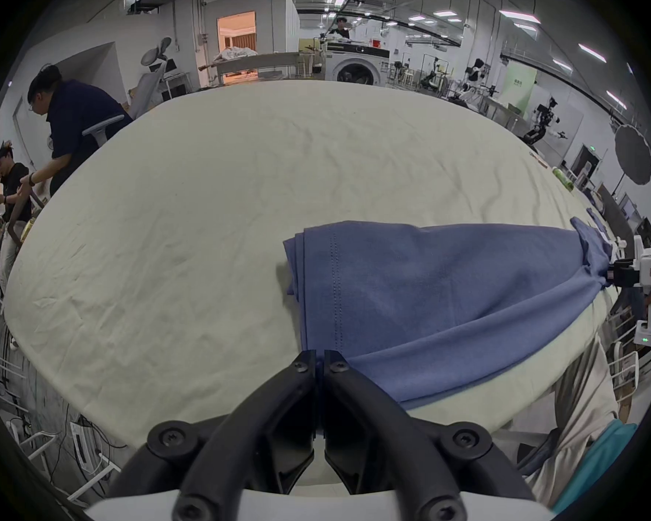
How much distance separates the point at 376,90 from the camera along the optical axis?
0.620 meters

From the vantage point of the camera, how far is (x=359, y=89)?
0.598 metres

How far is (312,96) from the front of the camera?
0.458m

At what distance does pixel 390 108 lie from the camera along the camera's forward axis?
0.436 metres

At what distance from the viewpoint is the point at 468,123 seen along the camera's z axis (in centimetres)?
51.7

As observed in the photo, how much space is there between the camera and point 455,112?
601 millimetres

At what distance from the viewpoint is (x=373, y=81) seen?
57.79 inches

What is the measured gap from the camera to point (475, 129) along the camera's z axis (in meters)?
0.484

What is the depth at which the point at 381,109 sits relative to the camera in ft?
1.364
